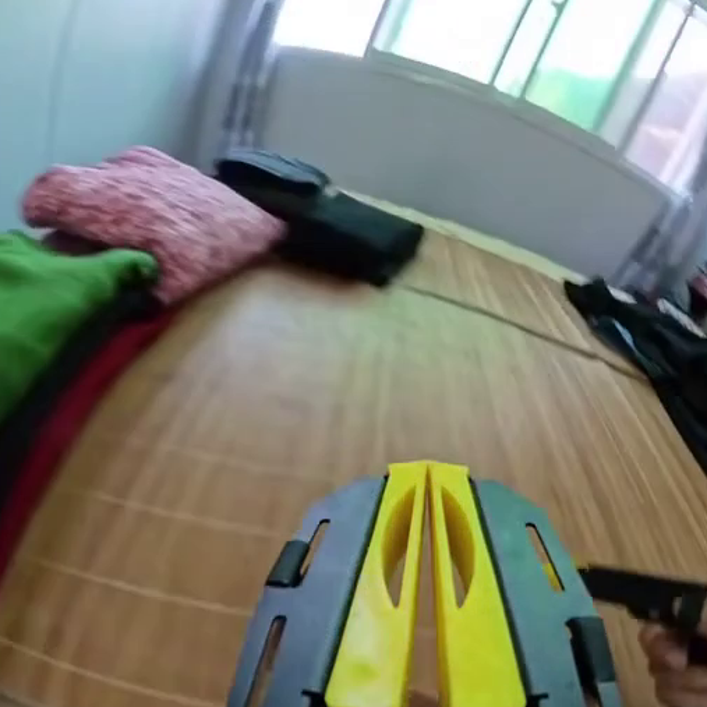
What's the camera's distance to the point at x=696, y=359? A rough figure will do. 42 inches from the camera.
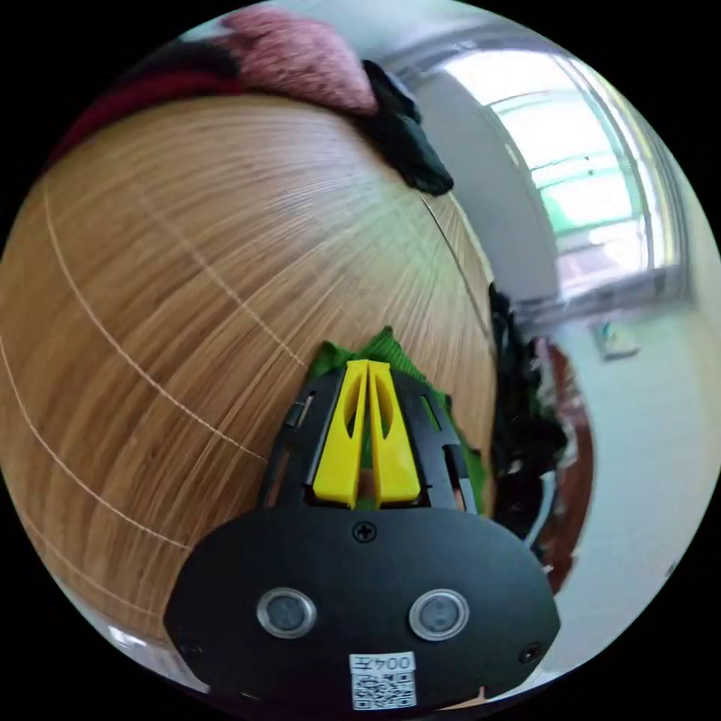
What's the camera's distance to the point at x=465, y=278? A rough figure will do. 30 inches from the camera.
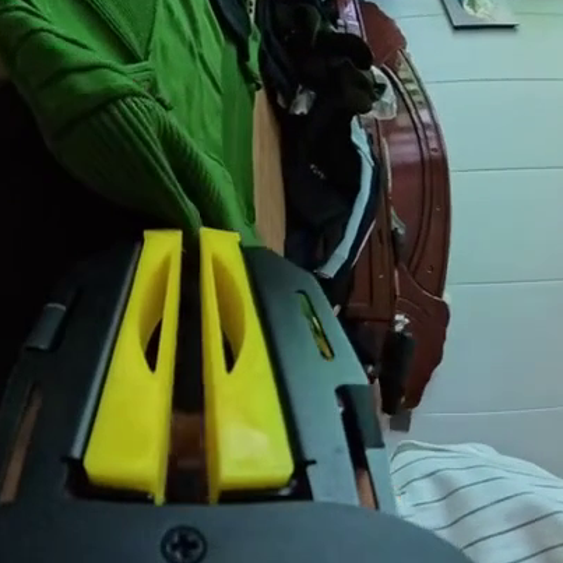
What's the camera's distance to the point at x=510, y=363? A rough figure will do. 93 inches from the camera.
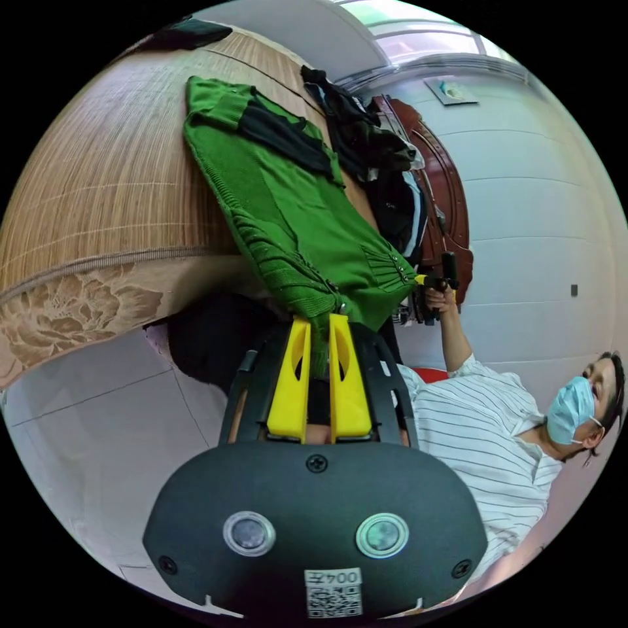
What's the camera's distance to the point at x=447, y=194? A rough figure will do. 62 inches from the camera.
